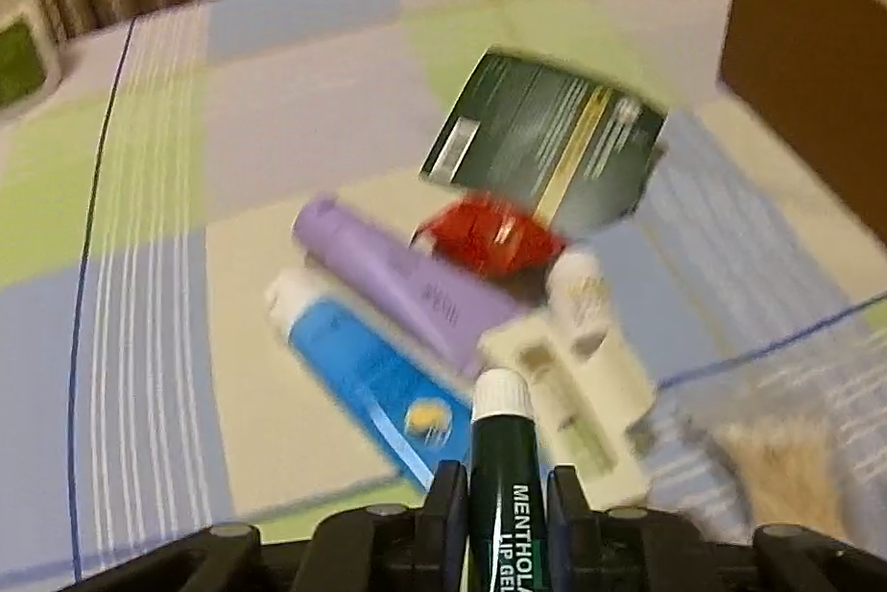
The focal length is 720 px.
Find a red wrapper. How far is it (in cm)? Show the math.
Location: (491, 237)
Opposite edges: (442, 211), (542, 266)
Size in pixels = √((542 − 442)² + (266 − 211)²) = 114 px
Real size ≈ 5.2 cm
Distance = focal length × real size / size in pixels = 720 × 5.2 / 114 = 32.8 cm
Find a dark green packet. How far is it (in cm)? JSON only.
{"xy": [549, 141], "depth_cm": 37.3}
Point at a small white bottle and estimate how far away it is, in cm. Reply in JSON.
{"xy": [583, 290], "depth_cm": 30.0}
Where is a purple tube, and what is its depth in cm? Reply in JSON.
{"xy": [400, 271], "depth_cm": 31.3}
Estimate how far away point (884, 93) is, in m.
0.31
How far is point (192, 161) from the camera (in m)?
0.39
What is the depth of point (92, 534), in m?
0.24
